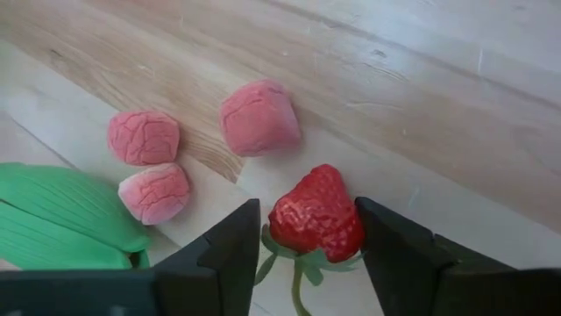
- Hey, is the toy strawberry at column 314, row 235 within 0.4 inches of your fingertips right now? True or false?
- False.
